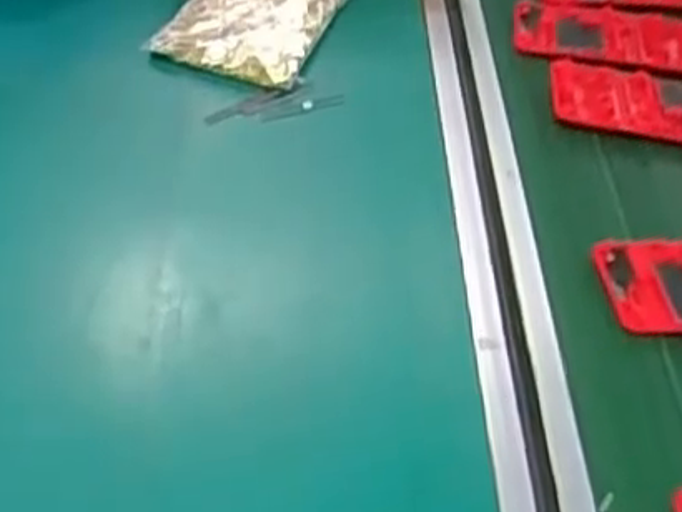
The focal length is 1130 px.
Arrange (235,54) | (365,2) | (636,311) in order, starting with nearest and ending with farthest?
(636,311), (235,54), (365,2)

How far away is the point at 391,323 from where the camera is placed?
0.788 meters

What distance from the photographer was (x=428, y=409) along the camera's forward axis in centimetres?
81.4

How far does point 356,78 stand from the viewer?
0.700 metres

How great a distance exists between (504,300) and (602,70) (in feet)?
0.788

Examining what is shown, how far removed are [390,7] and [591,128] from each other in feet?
0.556

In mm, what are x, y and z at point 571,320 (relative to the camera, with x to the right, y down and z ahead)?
(114, 32, 579)

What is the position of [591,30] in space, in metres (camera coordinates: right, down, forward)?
(0.165, -0.149, 0.763)

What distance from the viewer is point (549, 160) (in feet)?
2.260

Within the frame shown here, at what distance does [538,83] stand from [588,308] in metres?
0.193

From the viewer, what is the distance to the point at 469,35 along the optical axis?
72.9cm

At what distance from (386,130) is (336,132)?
0.030 meters

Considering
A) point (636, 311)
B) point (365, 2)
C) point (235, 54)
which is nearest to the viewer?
point (636, 311)

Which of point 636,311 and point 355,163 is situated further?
point 355,163

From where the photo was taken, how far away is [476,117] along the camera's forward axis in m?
0.656

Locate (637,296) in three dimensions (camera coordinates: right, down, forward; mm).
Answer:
(144, 19, 570)

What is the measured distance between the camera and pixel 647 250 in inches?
23.65

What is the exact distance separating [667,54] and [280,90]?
0.274 meters

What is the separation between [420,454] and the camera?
0.825m

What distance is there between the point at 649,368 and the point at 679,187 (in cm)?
13.9

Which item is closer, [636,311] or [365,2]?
[636,311]

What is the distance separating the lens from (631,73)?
29.03 inches

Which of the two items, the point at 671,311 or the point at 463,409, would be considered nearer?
the point at 671,311
